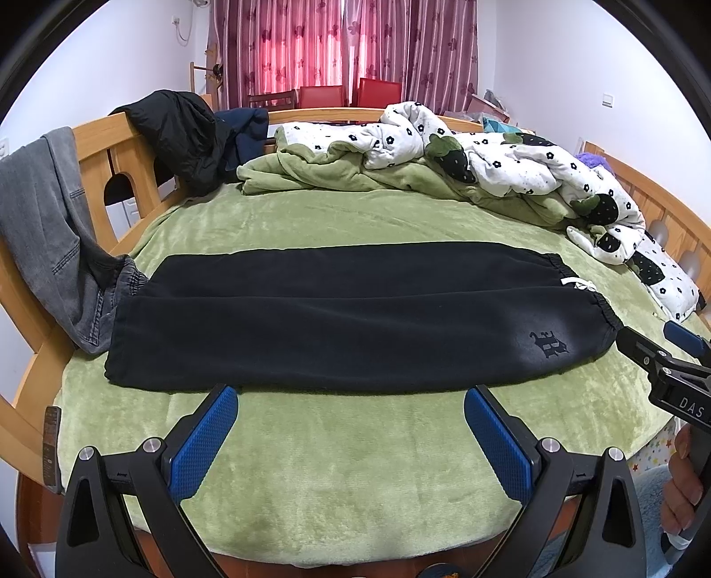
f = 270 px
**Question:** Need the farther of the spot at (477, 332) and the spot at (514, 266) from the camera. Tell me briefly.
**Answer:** It's the spot at (514, 266).

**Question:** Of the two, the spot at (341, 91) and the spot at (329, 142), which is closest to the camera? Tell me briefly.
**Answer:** The spot at (329, 142) is closer to the camera.

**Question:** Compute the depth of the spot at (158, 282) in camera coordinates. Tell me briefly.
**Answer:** 0.430 meters.

